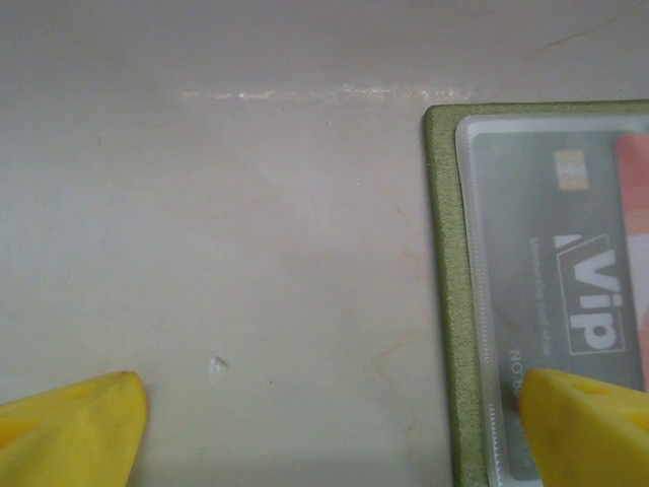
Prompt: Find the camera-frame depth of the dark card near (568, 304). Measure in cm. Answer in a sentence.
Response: The dark card near (568, 304) has a depth from the camera of 10.5 cm.

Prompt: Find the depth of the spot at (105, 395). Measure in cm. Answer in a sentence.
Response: The spot at (105, 395) has a depth from the camera of 8.1 cm.

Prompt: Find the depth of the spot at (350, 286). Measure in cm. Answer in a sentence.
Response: The spot at (350, 286) has a depth from the camera of 10.4 cm.

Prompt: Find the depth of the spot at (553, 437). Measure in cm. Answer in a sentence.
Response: The spot at (553, 437) has a depth from the camera of 8.1 cm.

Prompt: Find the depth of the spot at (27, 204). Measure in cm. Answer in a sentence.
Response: The spot at (27, 204) has a depth from the camera of 10.2 cm.

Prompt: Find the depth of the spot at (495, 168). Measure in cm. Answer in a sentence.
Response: The spot at (495, 168) has a depth from the camera of 11.0 cm.

